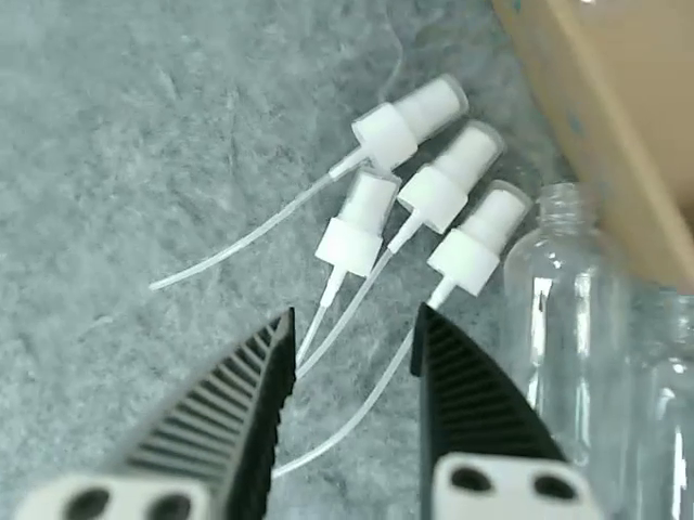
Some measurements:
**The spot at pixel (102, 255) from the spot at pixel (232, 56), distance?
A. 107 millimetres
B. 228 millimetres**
A.

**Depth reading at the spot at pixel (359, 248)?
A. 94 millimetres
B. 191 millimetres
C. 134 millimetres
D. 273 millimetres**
B.

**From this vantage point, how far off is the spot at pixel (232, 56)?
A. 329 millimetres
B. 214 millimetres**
B.

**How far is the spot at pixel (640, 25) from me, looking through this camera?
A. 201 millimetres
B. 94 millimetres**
A.

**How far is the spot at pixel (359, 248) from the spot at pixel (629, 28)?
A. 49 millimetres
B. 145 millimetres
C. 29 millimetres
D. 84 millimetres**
B.

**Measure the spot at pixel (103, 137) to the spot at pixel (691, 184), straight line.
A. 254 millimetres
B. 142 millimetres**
A.

